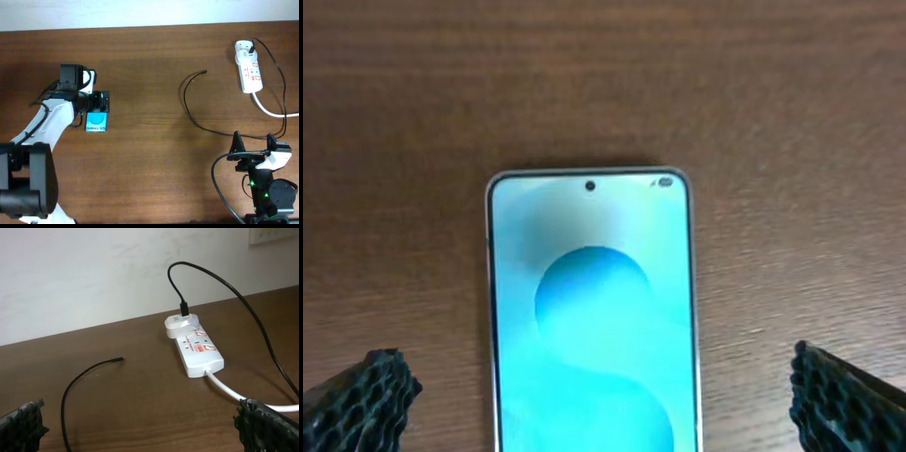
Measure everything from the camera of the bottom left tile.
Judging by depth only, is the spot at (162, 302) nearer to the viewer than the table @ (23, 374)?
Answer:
No
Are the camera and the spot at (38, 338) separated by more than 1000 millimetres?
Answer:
No
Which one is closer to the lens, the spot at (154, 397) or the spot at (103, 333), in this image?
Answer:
The spot at (154, 397)
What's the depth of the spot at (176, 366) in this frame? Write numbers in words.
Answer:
Three hundred eighty-three millimetres
